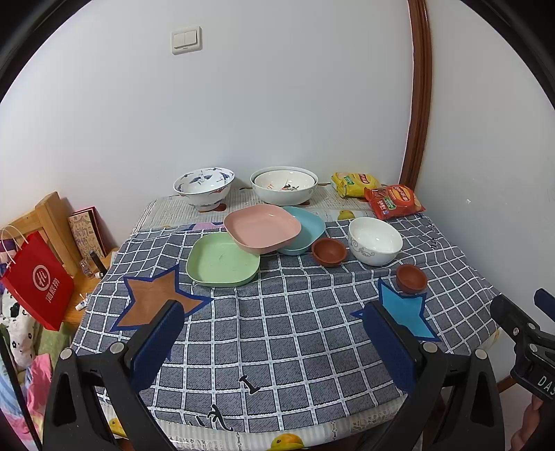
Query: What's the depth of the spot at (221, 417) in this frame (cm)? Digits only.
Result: 19.8
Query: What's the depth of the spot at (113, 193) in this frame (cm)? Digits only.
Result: 61.9
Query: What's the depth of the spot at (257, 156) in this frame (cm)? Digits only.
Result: 65.2
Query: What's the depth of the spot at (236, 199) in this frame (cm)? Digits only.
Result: 63.8
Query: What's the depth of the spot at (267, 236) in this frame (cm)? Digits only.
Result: 44.0
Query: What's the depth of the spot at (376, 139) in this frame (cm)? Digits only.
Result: 65.7
